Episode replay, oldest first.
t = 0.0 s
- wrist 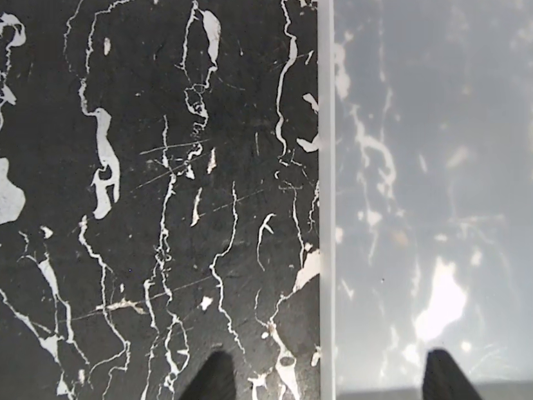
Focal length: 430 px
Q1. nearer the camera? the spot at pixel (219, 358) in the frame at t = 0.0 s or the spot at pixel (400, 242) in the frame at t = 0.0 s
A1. The spot at pixel (219, 358) in the frame at t = 0.0 s is closest.

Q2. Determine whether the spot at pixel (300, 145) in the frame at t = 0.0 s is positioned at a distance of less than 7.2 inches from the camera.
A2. Nope.

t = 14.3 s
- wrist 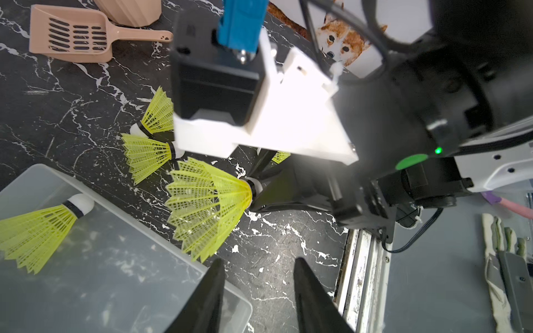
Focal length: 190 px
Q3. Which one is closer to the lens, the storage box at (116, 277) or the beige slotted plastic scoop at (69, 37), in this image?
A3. the storage box

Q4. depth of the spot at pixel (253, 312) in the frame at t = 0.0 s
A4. 9.3 inches.

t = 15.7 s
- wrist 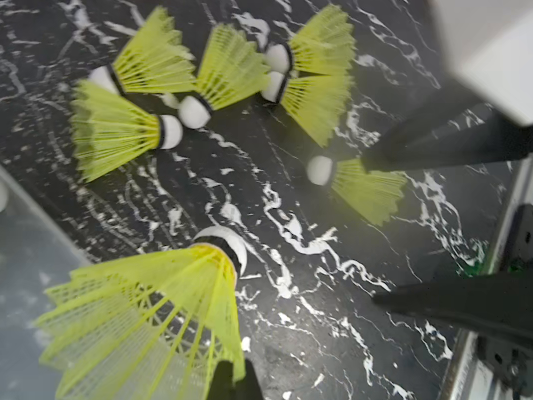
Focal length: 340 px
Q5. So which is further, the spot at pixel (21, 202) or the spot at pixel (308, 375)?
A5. The spot at pixel (308, 375) is the more distant one.

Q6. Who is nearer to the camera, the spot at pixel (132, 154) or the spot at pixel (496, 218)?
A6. It looks like the spot at pixel (132, 154) is nearer.

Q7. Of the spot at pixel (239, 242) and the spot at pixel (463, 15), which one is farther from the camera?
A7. That's the spot at pixel (239, 242).

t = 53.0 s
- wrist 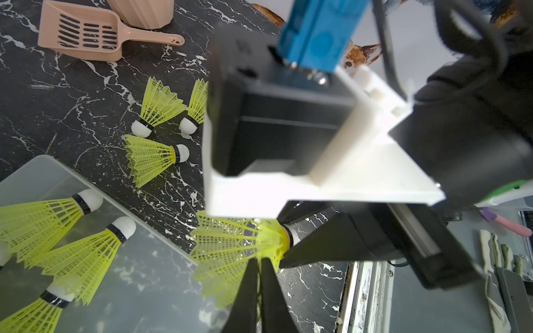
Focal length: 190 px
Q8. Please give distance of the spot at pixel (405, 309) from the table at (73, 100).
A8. Roughly 25.2 inches.

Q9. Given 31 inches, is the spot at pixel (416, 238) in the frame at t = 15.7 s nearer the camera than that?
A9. Yep.

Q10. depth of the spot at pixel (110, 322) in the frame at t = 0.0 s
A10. Somewhere near 9.4 inches.

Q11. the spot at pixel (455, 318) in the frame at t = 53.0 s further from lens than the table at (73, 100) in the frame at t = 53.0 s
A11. Yep.

